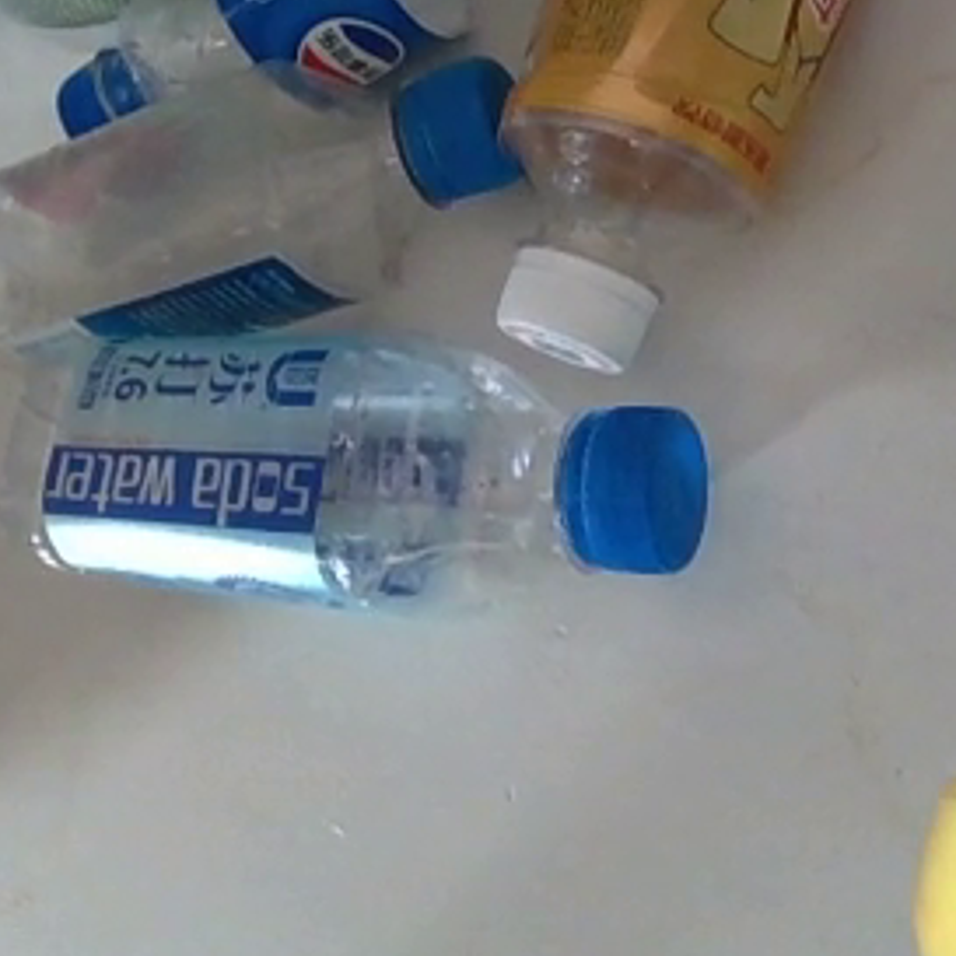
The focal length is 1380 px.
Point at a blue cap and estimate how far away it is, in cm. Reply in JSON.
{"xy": [635, 463], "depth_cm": 25.5}
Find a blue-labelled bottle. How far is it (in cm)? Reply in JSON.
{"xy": [362, 470], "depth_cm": 27.4}
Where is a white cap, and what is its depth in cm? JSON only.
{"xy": [572, 306], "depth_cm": 27.7}
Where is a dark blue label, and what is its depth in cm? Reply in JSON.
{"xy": [306, 1], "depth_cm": 33.3}
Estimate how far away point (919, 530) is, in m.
0.264
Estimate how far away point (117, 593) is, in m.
0.371
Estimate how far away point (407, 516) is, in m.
0.269
